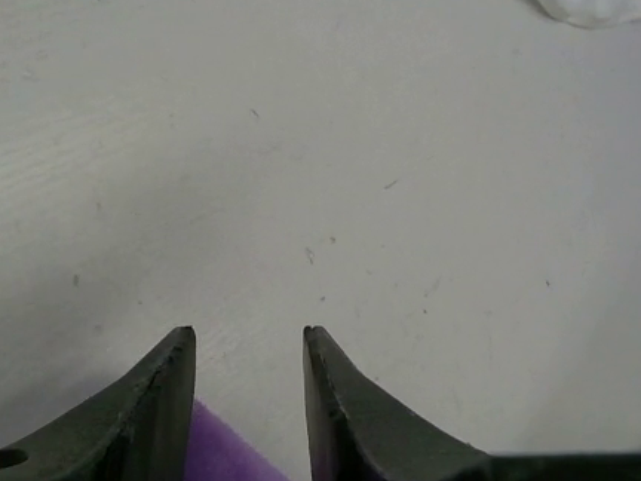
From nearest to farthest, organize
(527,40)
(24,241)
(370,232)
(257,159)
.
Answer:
1. (24,241)
2. (257,159)
3. (370,232)
4. (527,40)

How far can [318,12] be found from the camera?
0.272 metres

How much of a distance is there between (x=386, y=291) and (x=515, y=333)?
106 millimetres

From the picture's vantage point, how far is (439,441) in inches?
3.11

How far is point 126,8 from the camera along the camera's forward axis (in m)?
0.213

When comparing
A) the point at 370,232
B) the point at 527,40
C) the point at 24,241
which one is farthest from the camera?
the point at 527,40

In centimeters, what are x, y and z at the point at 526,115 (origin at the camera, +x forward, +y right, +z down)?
(37.2, 12.9, -7.9)

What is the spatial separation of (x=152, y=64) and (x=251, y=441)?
153mm

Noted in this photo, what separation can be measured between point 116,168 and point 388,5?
0.175 metres

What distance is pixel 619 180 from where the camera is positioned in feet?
1.447

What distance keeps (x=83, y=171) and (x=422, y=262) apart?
0.567ft

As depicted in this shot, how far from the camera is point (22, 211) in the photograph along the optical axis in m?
0.184

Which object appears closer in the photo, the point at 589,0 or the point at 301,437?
the point at 301,437

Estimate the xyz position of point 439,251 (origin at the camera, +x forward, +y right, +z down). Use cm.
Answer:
(30.9, 6.2, 0.6)

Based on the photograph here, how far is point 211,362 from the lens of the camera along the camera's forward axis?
0.728 feet

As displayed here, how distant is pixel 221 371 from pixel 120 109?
0.351ft

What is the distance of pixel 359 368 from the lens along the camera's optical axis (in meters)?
0.268

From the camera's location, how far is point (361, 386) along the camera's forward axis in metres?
0.102

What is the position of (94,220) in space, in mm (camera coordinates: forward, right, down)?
(199, -80, -7)

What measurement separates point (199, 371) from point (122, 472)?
0.152 metres

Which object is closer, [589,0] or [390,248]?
[390,248]

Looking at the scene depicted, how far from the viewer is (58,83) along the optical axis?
19.5 cm

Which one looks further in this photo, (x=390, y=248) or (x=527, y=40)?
(x=527, y=40)
